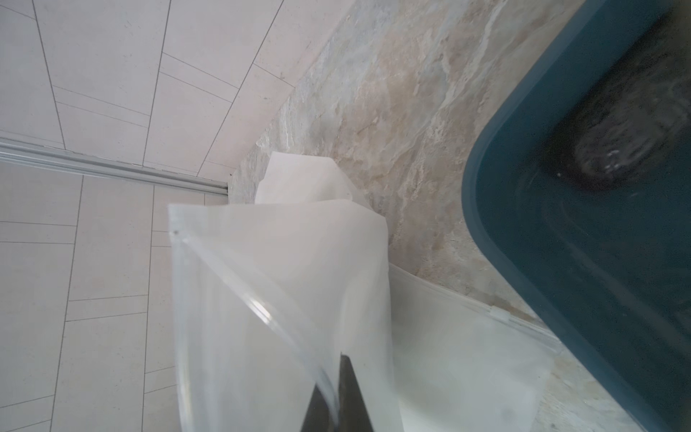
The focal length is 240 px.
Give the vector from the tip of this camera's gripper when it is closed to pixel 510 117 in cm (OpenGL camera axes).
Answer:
(9.1, 10.5, -3.1)

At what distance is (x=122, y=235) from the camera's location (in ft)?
1.911

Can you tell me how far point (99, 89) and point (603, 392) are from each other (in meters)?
0.703

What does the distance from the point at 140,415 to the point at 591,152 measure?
79.2 centimetres

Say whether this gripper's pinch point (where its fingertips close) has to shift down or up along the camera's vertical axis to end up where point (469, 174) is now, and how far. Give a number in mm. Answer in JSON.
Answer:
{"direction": "up", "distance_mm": 80}

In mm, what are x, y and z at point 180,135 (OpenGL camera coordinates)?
(-342, 193, -539)

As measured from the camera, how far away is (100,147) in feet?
1.763

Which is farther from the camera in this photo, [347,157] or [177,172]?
[177,172]

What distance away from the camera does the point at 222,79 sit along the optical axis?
429 mm

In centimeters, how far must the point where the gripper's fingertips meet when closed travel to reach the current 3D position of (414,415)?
19.6

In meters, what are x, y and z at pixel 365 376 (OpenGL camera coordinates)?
(0.013, -0.056, -0.099)

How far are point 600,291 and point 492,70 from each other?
6.65 inches

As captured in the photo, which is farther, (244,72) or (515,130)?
(244,72)

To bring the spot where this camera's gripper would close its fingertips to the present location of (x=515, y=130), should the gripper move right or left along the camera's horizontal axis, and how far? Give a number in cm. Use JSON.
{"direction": "right", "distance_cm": 10.0}

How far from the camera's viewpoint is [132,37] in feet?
1.152

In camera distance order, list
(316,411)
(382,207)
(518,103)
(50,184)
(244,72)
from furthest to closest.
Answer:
(50,184) → (244,72) → (382,207) → (518,103) → (316,411)

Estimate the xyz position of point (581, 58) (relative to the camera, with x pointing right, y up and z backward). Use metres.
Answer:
(0.119, 0.077, -0.117)

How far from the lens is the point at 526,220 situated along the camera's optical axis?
16.0cm

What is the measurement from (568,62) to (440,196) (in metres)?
0.121

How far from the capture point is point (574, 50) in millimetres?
112

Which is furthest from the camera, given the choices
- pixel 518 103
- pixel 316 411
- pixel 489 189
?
pixel 489 189

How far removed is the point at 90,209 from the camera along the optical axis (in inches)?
21.96

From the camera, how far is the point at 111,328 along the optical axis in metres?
0.528

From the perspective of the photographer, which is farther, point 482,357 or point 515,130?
point 482,357

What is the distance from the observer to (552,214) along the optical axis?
16.1 centimetres

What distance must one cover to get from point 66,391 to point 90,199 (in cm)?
37.2

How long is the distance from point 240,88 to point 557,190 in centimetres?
48.7
